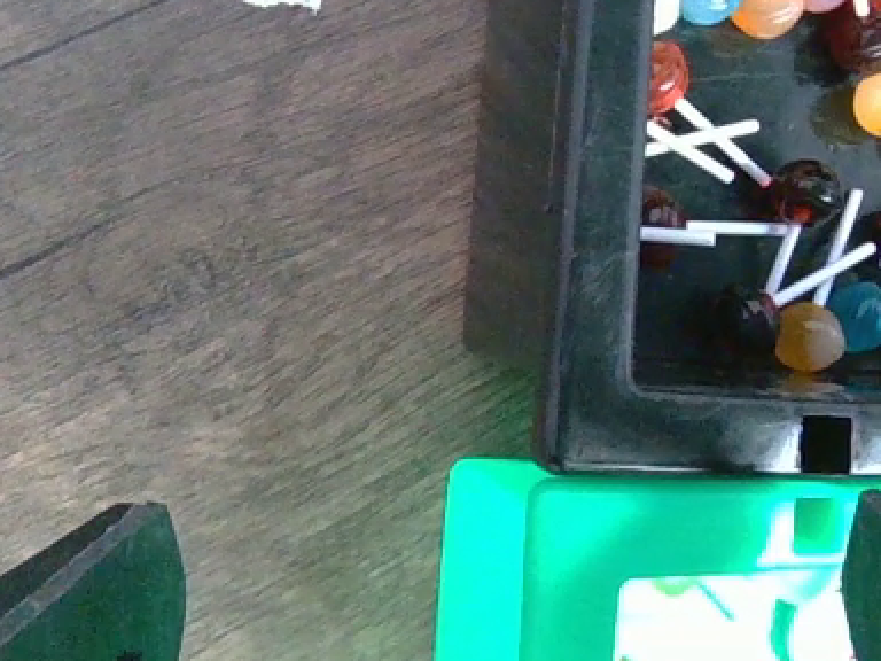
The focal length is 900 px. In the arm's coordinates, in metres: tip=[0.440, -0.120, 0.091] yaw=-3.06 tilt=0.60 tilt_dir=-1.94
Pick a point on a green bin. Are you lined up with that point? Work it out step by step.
Green bin: at (524, 634)
Going straight down, the gripper lands at: (510, 549)
Offset right in the picture ≈ 0.001 m
Offset up in the picture ≈ -0.009 m
Picture right, in the arm's axes = (cos(yaw), sin(yaw)) = (cos(-3.06), sin(-3.06)) = (-0.997, -0.082)
Picture up, in the arm's axes = (-sin(yaw), cos(yaw)) = (0.082, -0.997)
Move = offset right × picture right + offset up × picture up = 0.001 × (-0.997, -0.082) + (-0.009) × (0.082, -0.997) = (-0.002, 0.009) m
New position = tip + move = (0.440, -0.120) + (-0.002, 0.009) = (0.438, -0.111) m
Length of the move = √((-0.002)² + 0.009²) = 0.009 m
Lined up (within 0.02 m)? 0.009 < 0.02, so yes
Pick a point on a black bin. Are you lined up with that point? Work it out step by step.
Black bin: at (581, 129)
Going straight down, the gripper lands at: (510, 549)
Offset right in the picture ≈ 0.008 m
Offset up in the picture ≈ 0.047 m
Picture right, in the arm's axes = (cos(yaw), sin(yaw)) = (cos(-3.06), sin(-3.06)) = (-0.997, -0.082)
Picture up, in the arm's axes = (-sin(yaw), cos(yaw)) = (0.082, -0.997)
Move = offset right × picture right + offset up × picture up = 0.008 × (-0.997, -0.082) + 0.047 × (0.082, -0.997) = (-0.004, -0.048) m
New position = tip + move = (0.440, -0.120) + (-0.004, -0.048) = (0.436, -0.168) m
Length of the move = √((-0.004)² + (-0.048)²) = 0.048 m
Lined up (within 0.02 m)? 0.048 ≥ 0.02, so no
